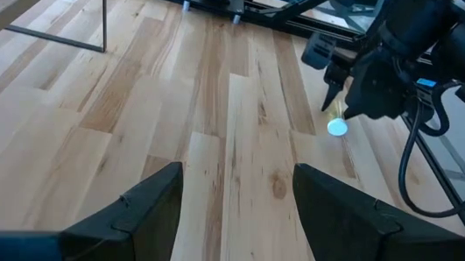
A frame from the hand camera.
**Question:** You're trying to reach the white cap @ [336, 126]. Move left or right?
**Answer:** Right, judging by the image.

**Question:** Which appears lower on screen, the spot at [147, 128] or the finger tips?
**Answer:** In the picture, the finger tips appear lower than the spot at [147, 128].

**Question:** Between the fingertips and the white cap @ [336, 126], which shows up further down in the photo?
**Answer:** The fingertips are further down in the photo.

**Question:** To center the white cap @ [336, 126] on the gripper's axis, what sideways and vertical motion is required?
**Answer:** It's 16.9 cm right and 8.9 cm down in the gripper's frame.

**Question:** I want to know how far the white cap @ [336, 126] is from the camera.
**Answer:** That's 42.7 cm.

